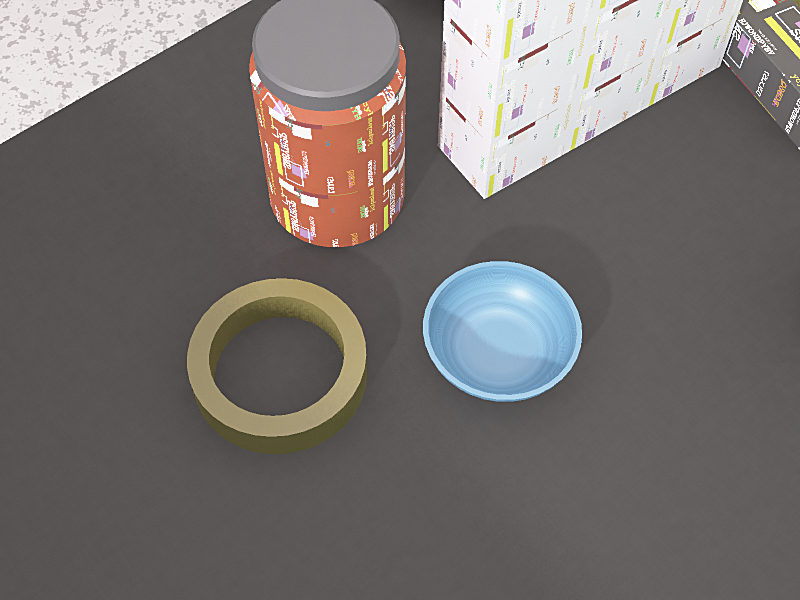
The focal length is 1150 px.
**the depth at the bowl seen at (502, 331) (cm)? Roughly is fine. Return JSON.**
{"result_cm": 68}

**Which is the far one, the surface at (674, 228) or the jar seen at (331, 117)? Return JSON.**
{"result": "surface at (674, 228)"}

**So how far away from us is the surface at (21, 203) in this picture (cm)? Roughly is fine. Return JSON.**
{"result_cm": 73}

